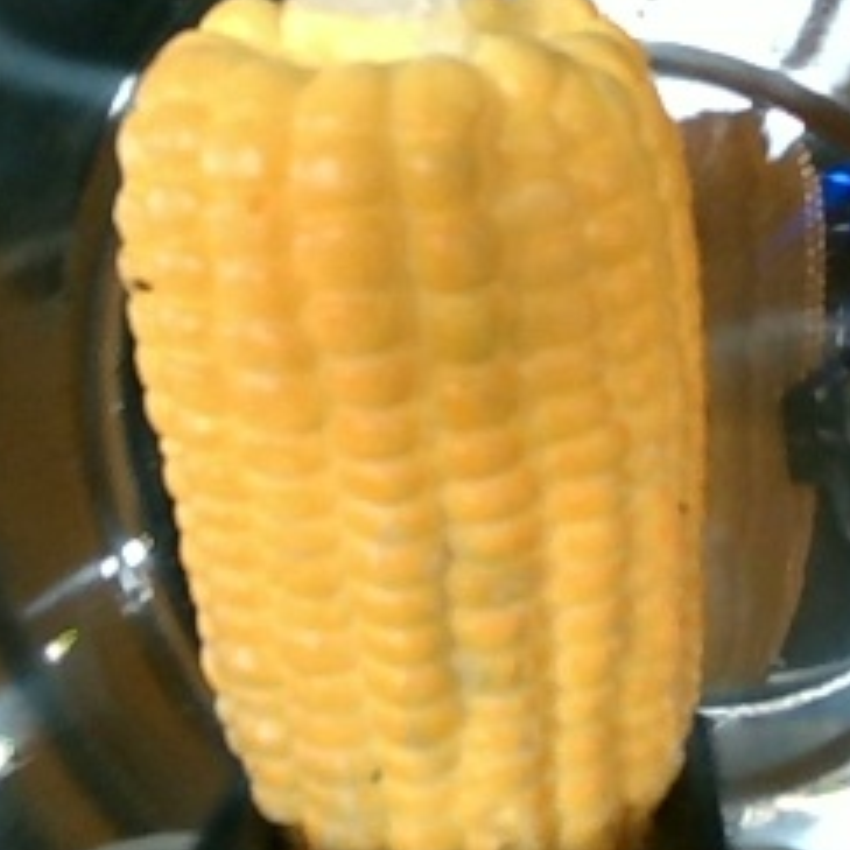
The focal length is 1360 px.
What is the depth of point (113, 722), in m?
0.219
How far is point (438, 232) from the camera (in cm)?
10.3
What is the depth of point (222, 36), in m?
0.110
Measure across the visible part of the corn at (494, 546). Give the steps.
Real size ≈ 4.6 cm
Endpoints: (188, 572), (697, 530)
Apparent size = √((697 − 188)² + (572 − 530)²) = 511 px
